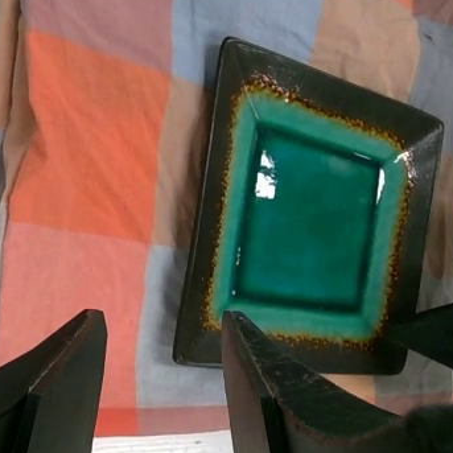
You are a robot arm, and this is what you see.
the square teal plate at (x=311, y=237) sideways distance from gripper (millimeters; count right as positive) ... 101
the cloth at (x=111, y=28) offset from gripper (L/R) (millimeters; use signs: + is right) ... -32
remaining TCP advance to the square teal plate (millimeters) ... 168
